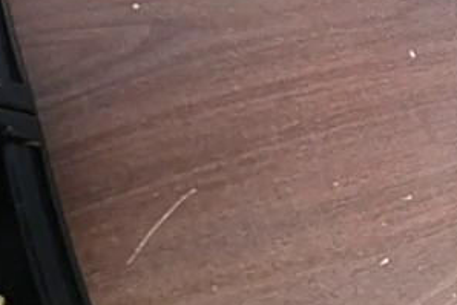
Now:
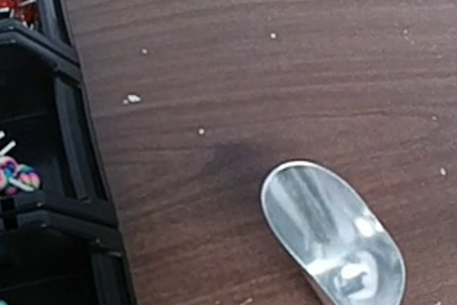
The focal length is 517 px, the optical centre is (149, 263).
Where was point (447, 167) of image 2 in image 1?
[416, 50]
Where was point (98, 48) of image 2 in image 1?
out of view
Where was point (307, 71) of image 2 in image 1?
out of view
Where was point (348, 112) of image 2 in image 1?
out of view
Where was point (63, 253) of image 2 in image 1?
out of view
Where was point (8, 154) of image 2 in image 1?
out of view
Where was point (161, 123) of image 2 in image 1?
out of view
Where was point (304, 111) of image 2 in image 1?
out of view
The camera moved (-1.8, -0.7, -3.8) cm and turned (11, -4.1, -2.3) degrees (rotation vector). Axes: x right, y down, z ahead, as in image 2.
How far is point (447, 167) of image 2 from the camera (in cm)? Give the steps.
Same point in image 1: (416, 50)
Lens distortion: too large to triangulate
Estimated depth ≈ 36.8 cm
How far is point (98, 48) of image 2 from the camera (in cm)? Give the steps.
Same point in image 1: out of view, so can't triangulate
Estimated depth ≈ 37.6 cm
